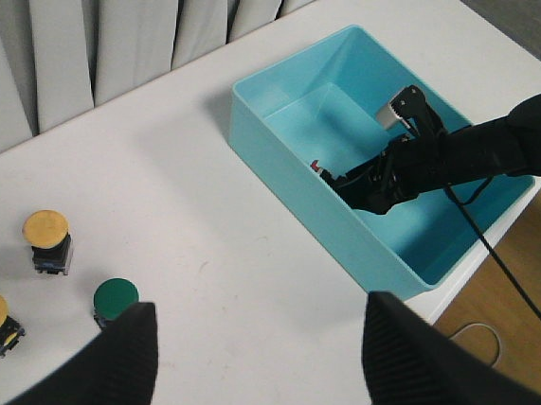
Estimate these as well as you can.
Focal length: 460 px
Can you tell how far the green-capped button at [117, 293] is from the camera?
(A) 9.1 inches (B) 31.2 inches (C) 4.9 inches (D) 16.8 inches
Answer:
D
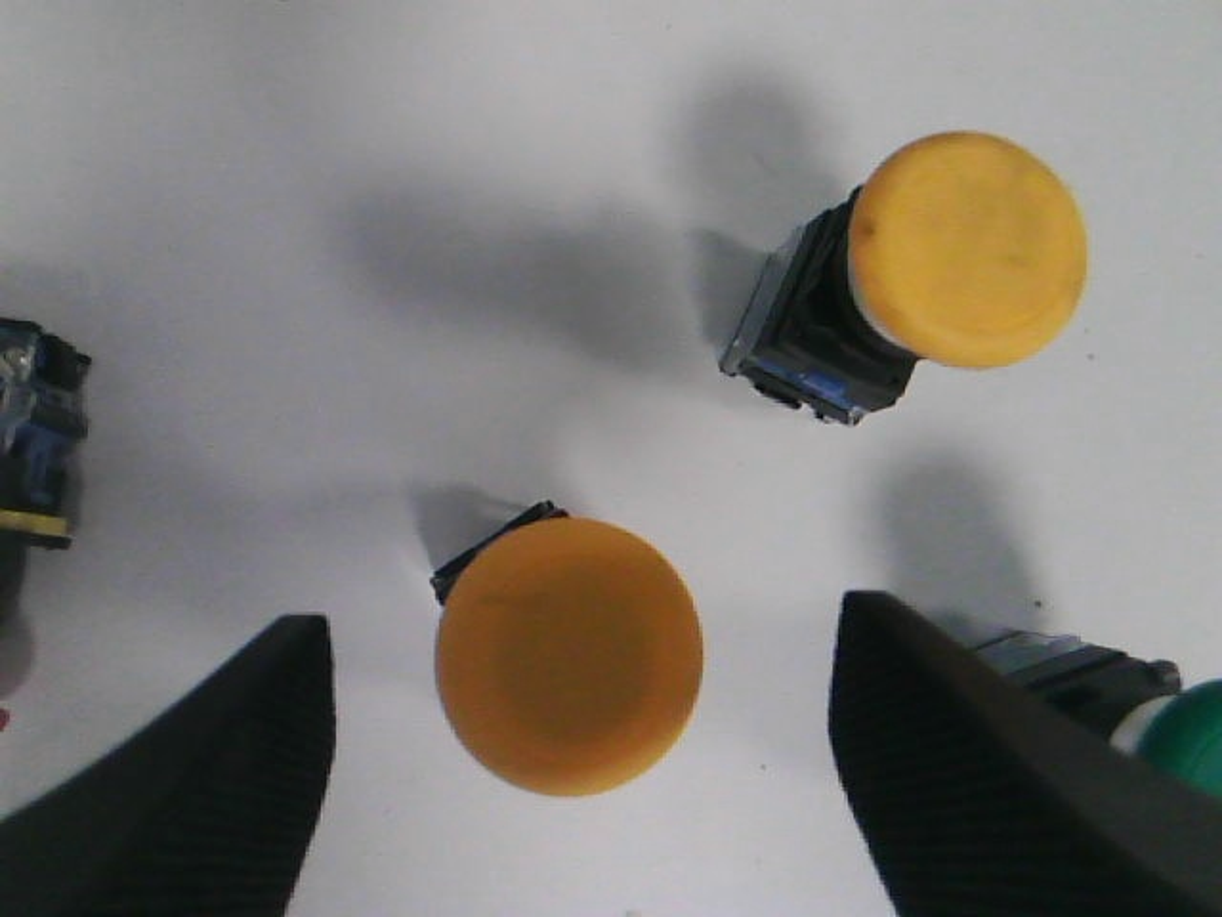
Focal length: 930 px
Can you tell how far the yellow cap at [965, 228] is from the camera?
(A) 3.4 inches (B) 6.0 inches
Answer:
B
